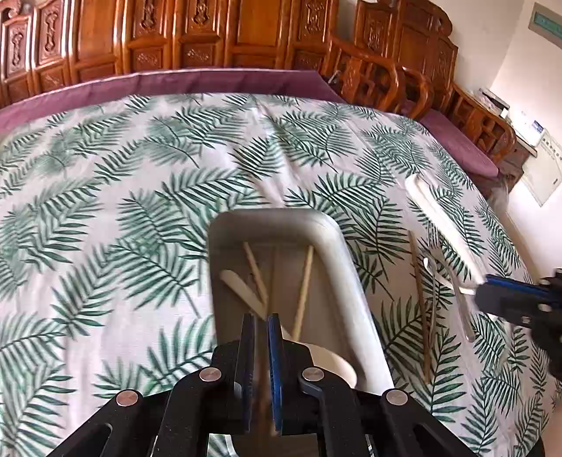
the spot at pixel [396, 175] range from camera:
44 centimetres.
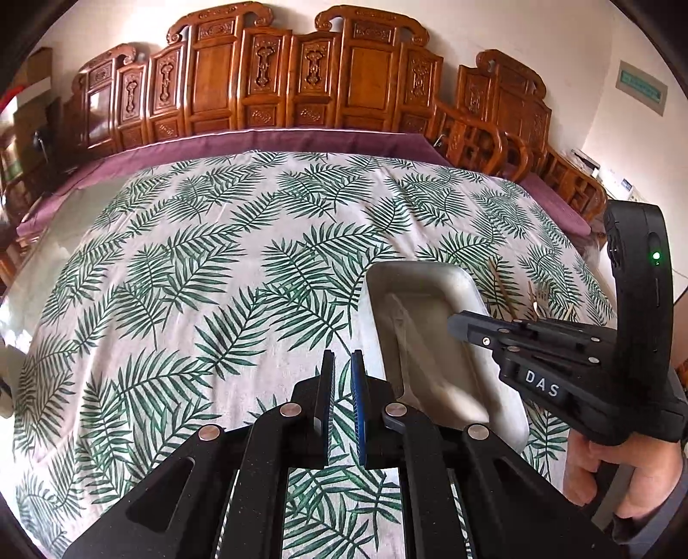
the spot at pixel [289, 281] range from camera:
30 centimetres.
